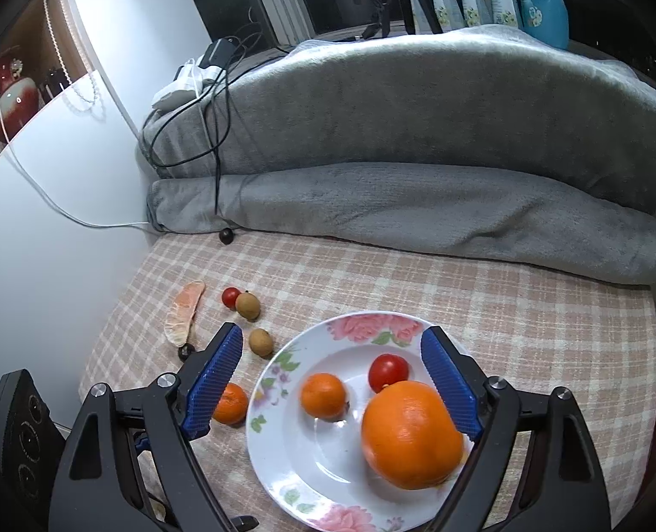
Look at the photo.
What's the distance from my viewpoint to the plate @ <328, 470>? Approx. 6.1 inches
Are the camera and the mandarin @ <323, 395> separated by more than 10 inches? No
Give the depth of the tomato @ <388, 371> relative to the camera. Approx. 6.8 inches
